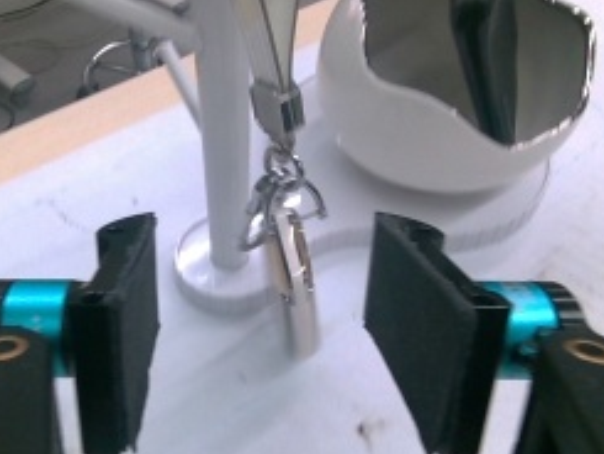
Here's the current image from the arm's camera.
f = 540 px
camera depth of the white stand near (x=225, y=141): 8 inches.
the white egg-shaped holder near (x=435, y=114) camera distance: 10 inches.
